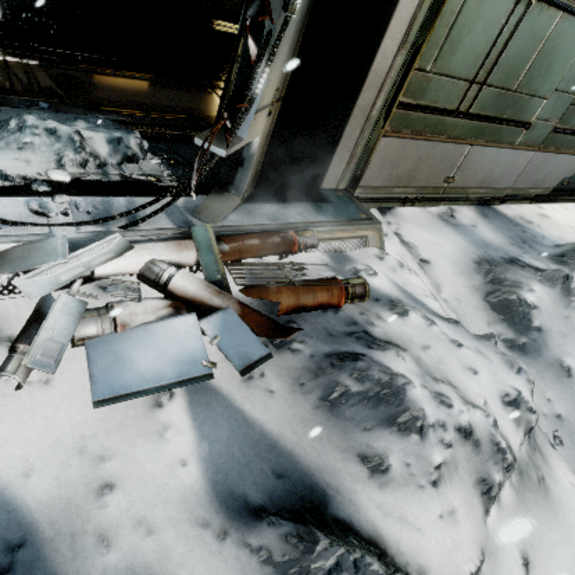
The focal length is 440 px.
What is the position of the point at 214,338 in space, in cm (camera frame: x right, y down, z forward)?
(-54, 36, 323)

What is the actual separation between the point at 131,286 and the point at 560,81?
6562 mm

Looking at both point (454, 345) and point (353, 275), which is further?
point (353, 275)

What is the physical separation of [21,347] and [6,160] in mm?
2060

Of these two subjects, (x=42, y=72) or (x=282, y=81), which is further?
(x=42, y=72)

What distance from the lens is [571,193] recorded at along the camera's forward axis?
9273 mm

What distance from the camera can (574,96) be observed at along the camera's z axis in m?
6.84

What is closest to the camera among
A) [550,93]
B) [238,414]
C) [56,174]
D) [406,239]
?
[238,414]

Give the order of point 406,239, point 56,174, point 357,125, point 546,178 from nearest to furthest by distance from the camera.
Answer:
point 56,174, point 357,125, point 406,239, point 546,178

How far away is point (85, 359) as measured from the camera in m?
3.11

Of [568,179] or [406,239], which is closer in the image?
[406,239]

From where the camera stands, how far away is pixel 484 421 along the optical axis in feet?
11.0

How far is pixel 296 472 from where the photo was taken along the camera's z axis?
2979mm

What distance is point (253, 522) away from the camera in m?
2.64

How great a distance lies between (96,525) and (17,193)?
2.73m

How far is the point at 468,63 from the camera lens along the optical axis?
5221 mm

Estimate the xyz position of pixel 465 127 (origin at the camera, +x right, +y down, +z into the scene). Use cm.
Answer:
(237, -217, 603)

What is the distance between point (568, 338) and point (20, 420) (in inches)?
226

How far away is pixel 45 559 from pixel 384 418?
2190 millimetres

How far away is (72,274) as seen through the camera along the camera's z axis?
311cm

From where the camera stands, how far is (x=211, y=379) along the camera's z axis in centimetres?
336

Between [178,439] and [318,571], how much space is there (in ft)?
3.73

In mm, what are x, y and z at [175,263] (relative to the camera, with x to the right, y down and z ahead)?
(-974, -217, 3771)
